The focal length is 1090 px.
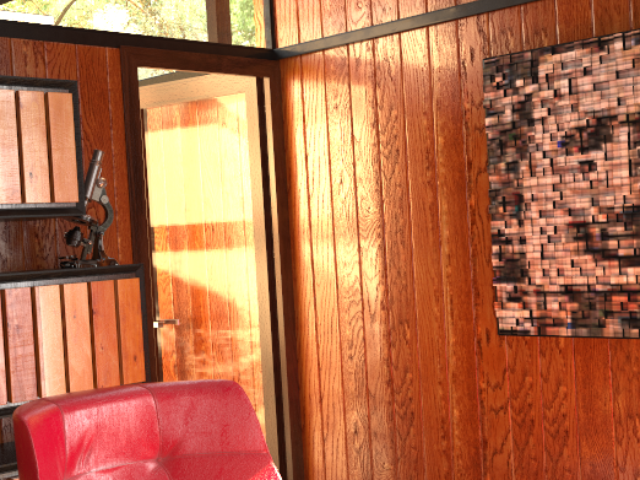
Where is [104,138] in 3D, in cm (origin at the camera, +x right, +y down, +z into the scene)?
(-71, -33, 354)

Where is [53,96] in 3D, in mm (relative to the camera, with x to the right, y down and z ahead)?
(-750, -404, 3028)

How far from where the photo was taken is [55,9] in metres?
3.45

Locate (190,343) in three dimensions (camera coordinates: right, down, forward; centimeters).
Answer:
(-52, 42, 438)

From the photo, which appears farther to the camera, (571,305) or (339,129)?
(339,129)

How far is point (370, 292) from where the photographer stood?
3882 millimetres

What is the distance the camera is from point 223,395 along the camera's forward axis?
7.66 feet

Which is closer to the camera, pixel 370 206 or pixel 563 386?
pixel 563 386

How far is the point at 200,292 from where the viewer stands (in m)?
4.34

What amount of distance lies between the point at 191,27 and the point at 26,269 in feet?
3.64

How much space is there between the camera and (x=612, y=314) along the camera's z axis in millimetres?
3195

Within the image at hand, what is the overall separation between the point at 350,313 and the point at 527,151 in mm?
953

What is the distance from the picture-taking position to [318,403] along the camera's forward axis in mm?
4079

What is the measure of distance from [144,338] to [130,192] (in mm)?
579

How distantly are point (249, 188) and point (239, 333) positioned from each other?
1.86ft

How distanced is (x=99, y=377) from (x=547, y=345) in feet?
4.50

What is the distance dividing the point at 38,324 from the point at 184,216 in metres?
1.47

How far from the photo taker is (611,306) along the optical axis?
10.5 feet

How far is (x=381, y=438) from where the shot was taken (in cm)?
387

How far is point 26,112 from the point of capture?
296cm

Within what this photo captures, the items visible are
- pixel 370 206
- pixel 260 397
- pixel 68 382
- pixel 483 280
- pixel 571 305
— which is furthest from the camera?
pixel 260 397

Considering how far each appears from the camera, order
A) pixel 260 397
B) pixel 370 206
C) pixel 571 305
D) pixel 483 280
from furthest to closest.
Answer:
1. pixel 260 397
2. pixel 370 206
3. pixel 483 280
4. pixel 571 305

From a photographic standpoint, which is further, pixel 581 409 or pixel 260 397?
pixel 260 397
